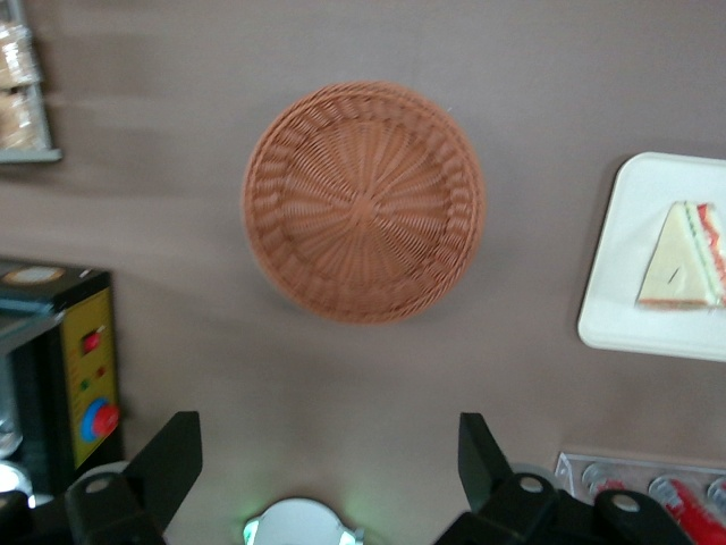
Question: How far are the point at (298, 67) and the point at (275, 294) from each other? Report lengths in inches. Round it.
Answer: 12

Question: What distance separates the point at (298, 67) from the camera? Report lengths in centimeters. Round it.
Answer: 54

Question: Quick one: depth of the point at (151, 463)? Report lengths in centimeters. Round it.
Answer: 12

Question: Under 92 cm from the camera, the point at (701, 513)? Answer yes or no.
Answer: yes

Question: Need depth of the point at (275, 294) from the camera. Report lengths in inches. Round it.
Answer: 25

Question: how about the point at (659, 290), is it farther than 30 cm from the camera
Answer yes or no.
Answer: yes

